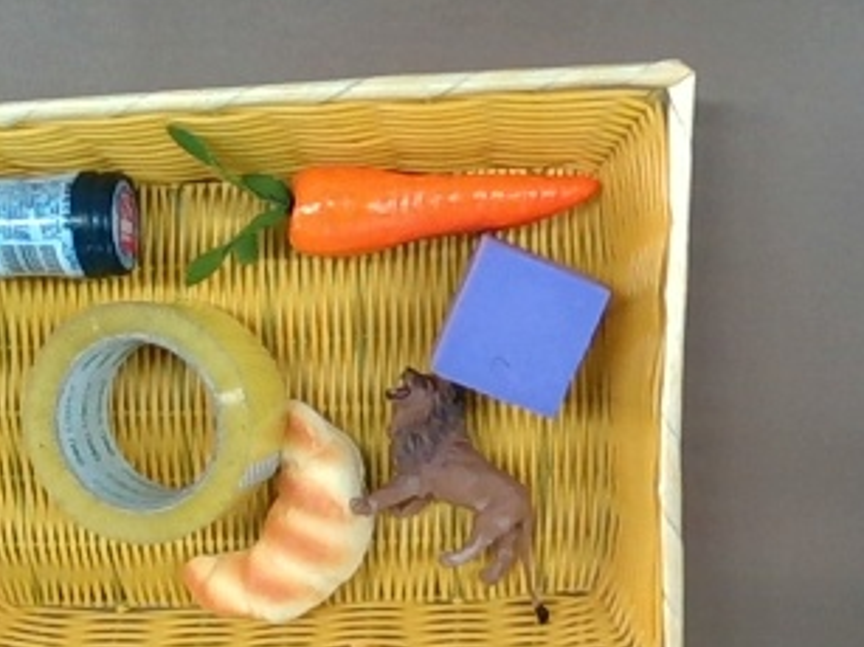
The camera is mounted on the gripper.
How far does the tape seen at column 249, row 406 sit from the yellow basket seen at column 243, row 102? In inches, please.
Roughly 5.1 inches in a straight line.
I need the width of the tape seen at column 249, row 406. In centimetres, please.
That'd be about 11.9 centimetres.
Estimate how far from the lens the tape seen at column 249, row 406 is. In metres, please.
The depth is 0.487 metres.
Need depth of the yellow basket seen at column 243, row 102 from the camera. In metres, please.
About 0.455 metres.
